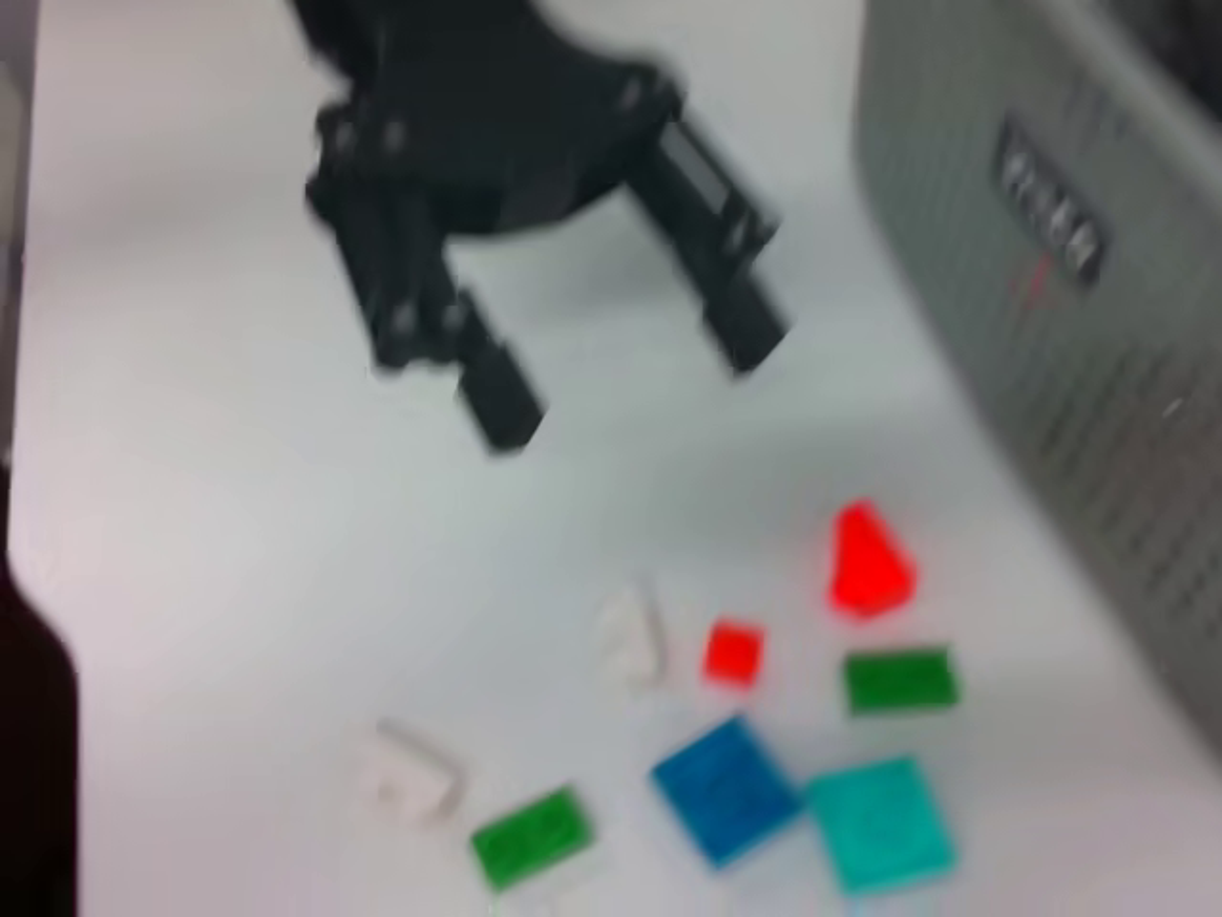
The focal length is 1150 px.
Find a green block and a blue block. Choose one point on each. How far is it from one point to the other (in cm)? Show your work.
Green block: pixel (545, 831), depth: about 31.1 cm
Blue block: pixel (728, 791), depth: about 31.2 cm
Offset across the image: about 5.0 cm
Depth offset = 31.2 - 31.1 = 0.1 cm
Total distance = sqrt(offset across the image^2 + depth offset^2) = sqrt(5.0^2 + 0.1^2) = 5.0 cm
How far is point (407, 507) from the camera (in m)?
0.380
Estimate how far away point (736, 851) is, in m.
0.302
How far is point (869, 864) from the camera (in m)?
0.300
